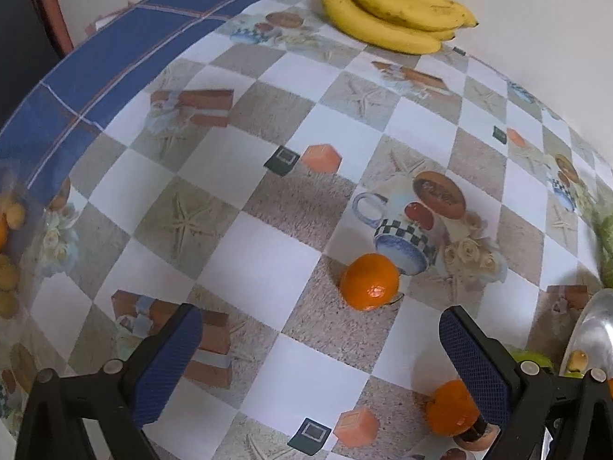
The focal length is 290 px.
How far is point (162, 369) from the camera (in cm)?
7.0
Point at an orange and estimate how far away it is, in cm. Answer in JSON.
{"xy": [369, 284], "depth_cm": 16.1}
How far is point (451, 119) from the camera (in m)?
0.267
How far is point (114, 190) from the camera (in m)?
0.198
